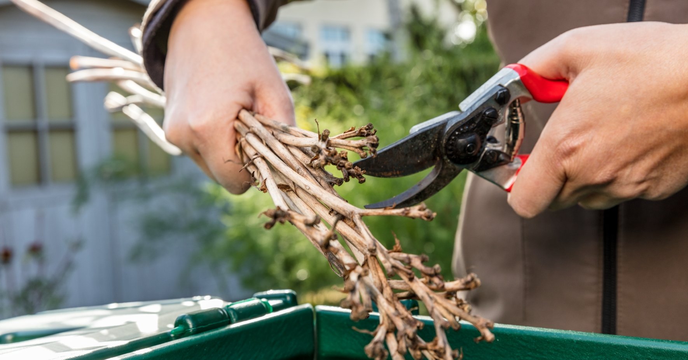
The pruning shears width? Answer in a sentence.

It's about 6.1 cm across.

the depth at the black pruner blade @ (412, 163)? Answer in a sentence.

The camera is 54.6 cm from the black pruner blade @ (412, 163).

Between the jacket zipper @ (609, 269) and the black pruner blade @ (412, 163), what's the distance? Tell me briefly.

roughly 16.2 cm

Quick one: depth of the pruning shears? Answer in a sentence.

I'd estimate 54.2 cm.

